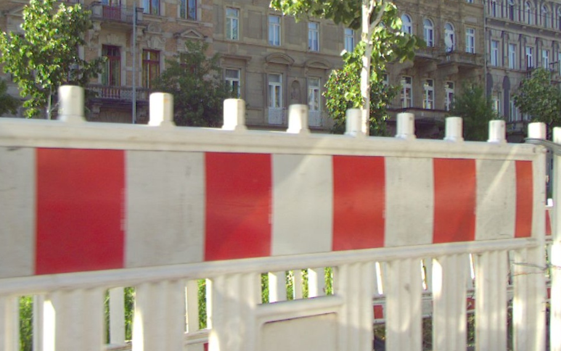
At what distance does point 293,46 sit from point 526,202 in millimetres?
31697

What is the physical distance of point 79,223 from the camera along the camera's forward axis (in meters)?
12.7

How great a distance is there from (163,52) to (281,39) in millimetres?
8058

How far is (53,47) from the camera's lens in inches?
547

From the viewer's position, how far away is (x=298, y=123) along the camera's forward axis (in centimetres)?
3739

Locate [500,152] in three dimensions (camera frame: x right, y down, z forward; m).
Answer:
(16.71, -1.78, 49.96)

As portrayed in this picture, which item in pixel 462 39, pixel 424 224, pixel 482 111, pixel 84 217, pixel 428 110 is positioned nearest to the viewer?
pixel 424 224

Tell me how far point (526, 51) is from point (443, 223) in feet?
180

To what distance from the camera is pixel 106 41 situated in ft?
98.9

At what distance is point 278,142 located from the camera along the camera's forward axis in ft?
121

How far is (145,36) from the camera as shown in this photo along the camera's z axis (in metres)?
31.1

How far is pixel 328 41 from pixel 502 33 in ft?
59.7

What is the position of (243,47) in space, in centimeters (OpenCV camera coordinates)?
(-220, -708, 3491)

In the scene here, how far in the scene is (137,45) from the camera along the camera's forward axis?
3079 centimetres

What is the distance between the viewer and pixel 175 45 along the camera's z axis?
3216 centimetres

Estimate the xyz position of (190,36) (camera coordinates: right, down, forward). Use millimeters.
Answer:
(-4968, -7317, 32742)

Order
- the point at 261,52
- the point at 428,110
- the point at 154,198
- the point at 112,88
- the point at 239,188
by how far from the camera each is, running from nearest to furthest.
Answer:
1. the point at 239,188
2. the point at 154,198
3. the point at 112,88
4. the point at 261,52
5. the point at 428,110

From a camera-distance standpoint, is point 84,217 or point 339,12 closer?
point 339,12

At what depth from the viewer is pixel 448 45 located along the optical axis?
46.8 meters

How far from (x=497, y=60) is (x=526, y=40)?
4.30 meters

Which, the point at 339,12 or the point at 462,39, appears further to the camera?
the point at 462,39

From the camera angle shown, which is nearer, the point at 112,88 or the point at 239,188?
the point at 239,188

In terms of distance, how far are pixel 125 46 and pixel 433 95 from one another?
942 inches
